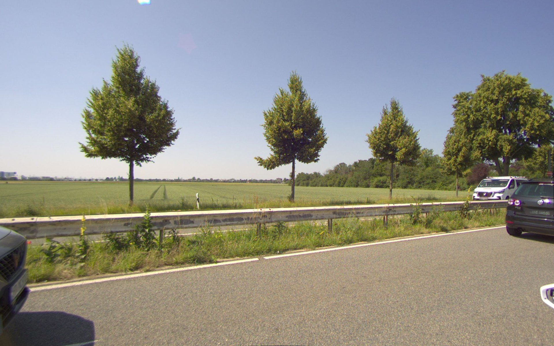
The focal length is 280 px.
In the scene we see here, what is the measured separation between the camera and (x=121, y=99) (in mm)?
16255

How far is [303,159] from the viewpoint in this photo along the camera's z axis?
77.2ft

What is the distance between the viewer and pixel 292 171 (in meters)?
24.4

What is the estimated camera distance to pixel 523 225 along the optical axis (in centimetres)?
693

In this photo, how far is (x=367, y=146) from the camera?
103 feet

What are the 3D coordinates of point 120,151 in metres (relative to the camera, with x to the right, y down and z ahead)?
(-9.64, -1.40, 17.26)

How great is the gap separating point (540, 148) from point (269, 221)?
61604 millimetres

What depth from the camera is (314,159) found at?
78.2ft

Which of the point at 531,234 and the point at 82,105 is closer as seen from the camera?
the point at 531,234

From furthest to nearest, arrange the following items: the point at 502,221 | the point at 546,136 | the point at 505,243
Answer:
the point at 546,136 > the point at 502,221 > the point at 505,243

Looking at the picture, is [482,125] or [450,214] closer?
[450,214]

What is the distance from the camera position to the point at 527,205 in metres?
6.99

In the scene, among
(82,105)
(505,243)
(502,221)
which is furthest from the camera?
(82,105)

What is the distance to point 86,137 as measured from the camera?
16.0m

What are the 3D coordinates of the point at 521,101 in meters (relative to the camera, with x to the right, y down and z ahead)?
(32.98, -9.64, 38.64)

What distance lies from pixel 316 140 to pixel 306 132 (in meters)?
2.58

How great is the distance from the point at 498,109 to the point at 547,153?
59.4ft

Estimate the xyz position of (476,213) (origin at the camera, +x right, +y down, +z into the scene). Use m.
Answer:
(6.90, 1.30, 9.91)

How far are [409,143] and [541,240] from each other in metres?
22.6

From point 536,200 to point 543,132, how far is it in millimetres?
42926

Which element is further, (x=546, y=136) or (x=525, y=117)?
(x=546, y=136)

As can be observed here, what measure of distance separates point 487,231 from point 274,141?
1732 centimetres

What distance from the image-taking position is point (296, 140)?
23502 millimetres
